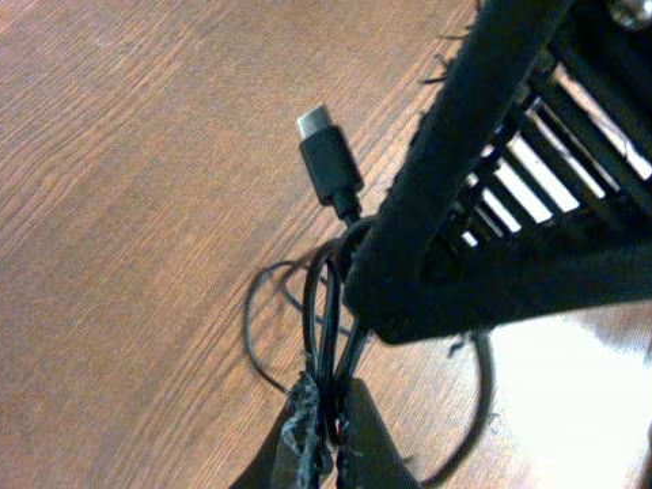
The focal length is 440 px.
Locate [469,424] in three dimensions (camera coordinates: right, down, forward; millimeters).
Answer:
(106, 133, 322)

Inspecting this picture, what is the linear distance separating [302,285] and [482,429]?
17.2 centimetres

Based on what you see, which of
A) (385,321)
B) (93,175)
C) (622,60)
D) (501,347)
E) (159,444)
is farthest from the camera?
(501,347)

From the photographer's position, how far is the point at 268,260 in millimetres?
317

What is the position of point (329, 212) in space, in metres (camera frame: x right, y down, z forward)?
(0.003, -0.024, 0.333)

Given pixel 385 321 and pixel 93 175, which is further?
pixel 93 175

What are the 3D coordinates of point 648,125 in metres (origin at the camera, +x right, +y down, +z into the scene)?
(0.046, -0.017, 0.060)

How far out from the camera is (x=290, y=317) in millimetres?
312

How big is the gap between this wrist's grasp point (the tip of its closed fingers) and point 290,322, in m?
0.219

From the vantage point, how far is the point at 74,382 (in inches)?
10.93

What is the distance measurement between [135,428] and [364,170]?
0.784 ft

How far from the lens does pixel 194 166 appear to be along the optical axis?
0.320 m

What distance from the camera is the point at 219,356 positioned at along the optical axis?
0.976 ft

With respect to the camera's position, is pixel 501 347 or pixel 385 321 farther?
pixel 501 347

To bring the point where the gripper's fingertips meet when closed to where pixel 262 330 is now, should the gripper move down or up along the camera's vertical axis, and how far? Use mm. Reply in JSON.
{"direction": "down", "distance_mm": 26}

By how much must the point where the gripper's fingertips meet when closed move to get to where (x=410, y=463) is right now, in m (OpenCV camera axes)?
(0.058, 0.121, 0.213)

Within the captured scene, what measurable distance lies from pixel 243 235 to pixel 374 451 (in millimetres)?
264

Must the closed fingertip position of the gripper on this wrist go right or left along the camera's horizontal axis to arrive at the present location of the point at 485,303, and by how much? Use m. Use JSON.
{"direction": "right", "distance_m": 0.025}

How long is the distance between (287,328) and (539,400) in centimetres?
20.6

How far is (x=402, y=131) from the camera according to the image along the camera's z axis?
14.17 inches

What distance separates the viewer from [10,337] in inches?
10.84

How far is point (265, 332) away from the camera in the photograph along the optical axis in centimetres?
30.7

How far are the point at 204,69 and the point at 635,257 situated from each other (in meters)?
0.335

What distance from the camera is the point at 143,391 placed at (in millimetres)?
284

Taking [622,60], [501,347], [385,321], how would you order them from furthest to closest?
[501,347]
[385,321]
[622,60]

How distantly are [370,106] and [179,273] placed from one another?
7.76 inches
